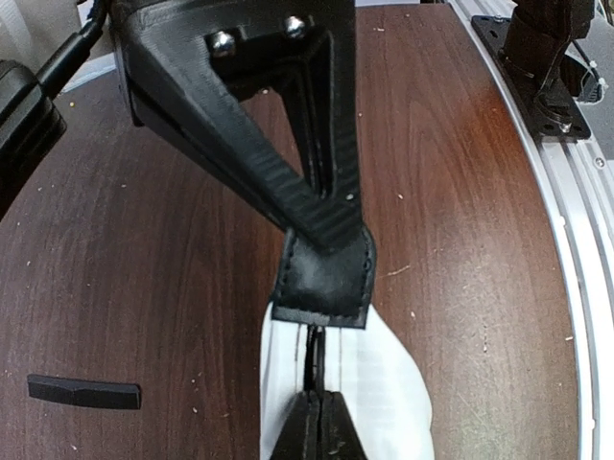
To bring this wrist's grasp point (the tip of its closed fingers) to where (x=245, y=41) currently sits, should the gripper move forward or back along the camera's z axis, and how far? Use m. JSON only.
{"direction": "back", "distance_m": 0.027}

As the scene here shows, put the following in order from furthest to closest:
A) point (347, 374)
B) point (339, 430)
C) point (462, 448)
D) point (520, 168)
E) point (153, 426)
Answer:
point (520, 168) → point (153, 426) → point (462, 448) → point (347, 374) → point (339, 430)

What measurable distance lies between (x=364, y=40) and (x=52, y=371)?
18.98 inches

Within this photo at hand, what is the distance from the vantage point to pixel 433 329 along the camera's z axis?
0.643 feet

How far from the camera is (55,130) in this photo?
6.5 centimetres

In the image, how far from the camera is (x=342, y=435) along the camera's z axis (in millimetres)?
67

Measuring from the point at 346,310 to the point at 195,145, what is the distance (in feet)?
0.22

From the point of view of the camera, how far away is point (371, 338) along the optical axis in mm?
101

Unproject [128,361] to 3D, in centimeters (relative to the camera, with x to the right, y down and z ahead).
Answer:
(-15.3, 10.0, 22.1)

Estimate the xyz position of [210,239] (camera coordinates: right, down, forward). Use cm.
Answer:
(-8.4, 0.0, 24.9)

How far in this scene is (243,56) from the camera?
0.237 ft

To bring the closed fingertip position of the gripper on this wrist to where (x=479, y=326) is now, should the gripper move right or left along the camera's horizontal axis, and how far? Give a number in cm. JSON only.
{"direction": "right", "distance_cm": 10.8}

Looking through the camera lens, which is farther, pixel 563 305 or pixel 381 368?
pixel 563 305

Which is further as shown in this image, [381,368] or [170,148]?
[170,148]

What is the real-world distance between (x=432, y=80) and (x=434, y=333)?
0.23 meters

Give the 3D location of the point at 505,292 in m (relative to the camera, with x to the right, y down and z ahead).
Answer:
(0.131, 0.037, 0.195)

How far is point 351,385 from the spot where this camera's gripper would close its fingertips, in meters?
0.01

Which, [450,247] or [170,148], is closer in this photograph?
[450,247]

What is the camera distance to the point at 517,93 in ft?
0.80

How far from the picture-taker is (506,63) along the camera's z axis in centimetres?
25.4

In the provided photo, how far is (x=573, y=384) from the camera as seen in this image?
0.526 ft

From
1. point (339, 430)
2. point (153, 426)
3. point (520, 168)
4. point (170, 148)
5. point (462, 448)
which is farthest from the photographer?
point (170, 148)

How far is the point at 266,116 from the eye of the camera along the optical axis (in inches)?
11.36

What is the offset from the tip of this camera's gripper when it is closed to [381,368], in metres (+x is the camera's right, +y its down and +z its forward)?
(0.020, -0.011, 0.005)

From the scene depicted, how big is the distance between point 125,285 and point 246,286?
11.8 centimetres
